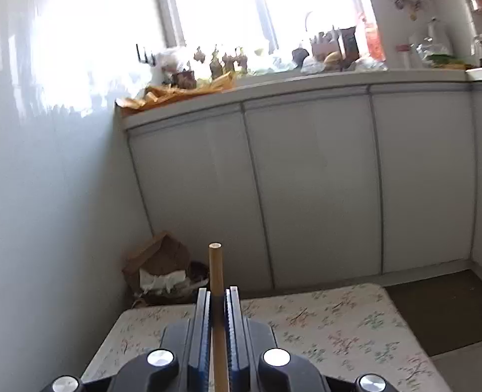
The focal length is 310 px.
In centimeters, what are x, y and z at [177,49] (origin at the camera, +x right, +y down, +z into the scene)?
(-30.2, -72.8, 137.6)

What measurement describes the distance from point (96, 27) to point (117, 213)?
63.0 cm

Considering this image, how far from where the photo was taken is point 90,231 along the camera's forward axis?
70.9 centimetres

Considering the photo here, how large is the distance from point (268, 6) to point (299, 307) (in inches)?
58.02

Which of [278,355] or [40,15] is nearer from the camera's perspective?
[278,355]

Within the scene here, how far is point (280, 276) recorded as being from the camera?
102.7cm

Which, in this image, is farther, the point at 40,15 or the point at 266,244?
the point at 266,244

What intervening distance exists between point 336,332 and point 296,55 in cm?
125.8

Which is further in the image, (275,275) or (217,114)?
(275,275)

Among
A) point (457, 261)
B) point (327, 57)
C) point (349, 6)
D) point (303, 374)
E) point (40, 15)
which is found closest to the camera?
point (303, 374)

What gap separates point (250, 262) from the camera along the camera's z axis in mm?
1023

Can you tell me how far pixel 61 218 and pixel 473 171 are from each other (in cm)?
124.2

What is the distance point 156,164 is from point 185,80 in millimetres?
640

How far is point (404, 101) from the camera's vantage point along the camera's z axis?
827mm

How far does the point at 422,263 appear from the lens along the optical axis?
958mm

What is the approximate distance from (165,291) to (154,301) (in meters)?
0.04

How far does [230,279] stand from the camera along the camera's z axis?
105.1 centimetres

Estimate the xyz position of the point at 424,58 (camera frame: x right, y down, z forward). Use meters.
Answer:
(0.743, -0.564, 0.985)

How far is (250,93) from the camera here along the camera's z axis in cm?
88.2

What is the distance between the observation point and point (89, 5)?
0.78 metres

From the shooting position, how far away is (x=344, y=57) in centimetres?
122.8

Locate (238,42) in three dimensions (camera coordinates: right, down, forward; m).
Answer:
(-0.005, -0.795, 1.460)

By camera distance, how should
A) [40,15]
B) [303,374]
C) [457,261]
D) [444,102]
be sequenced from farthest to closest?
[457,261] > [444,102] > [40,15] > [303,374]
